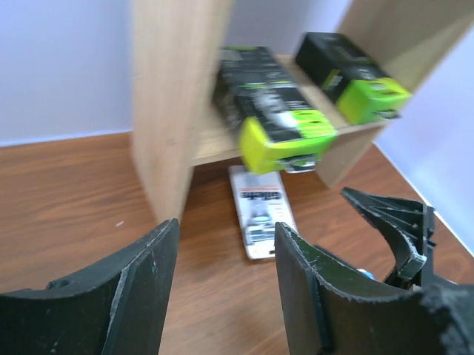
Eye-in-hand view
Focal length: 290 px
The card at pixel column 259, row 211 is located 40.0 cm from the end effector's fingertips.
